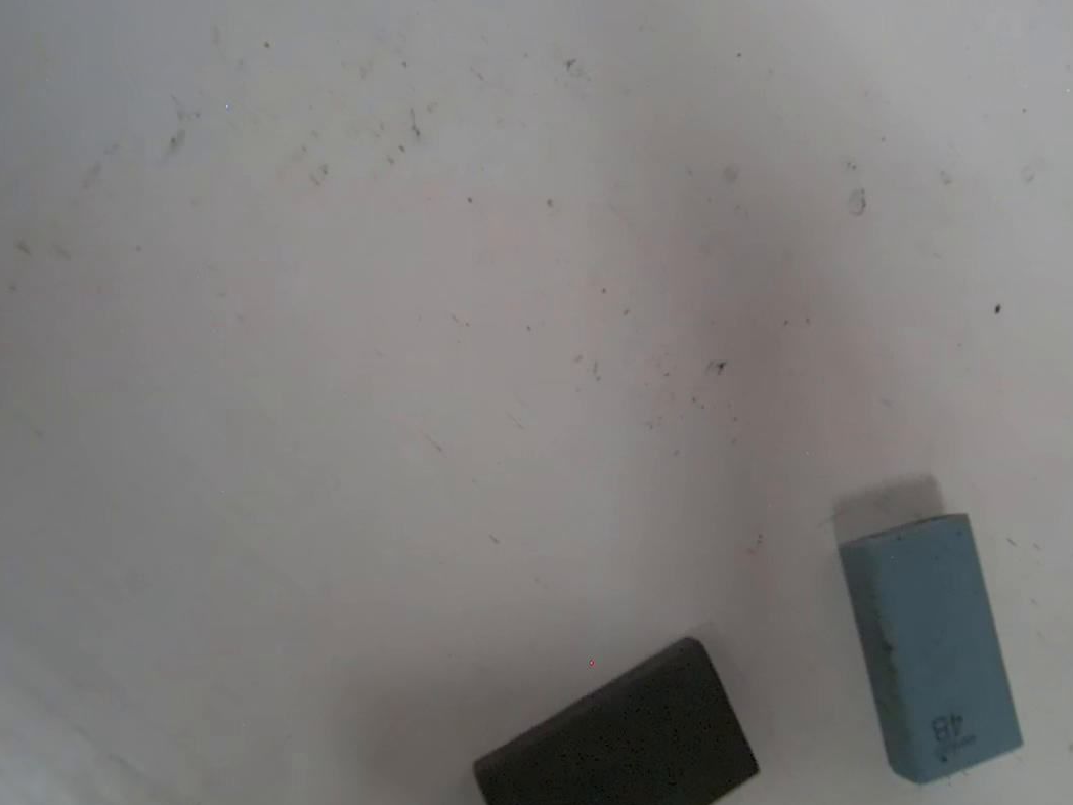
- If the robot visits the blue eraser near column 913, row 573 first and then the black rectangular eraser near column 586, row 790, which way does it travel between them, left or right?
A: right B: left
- B
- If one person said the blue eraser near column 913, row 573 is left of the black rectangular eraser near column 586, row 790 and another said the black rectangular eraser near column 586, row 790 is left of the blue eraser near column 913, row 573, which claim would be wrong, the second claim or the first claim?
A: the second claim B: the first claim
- B
